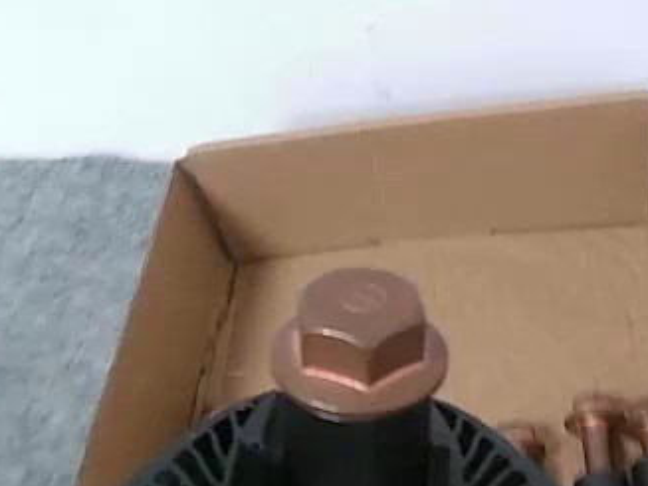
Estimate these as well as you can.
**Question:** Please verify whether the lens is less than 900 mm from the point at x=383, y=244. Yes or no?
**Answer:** yes

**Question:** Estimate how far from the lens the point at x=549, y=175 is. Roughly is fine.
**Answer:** 346 mm

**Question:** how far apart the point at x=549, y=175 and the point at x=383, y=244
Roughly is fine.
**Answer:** 80 mm

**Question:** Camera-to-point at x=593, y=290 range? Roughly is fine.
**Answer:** 343 mm

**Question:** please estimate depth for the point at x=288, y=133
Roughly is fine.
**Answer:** 358 mm

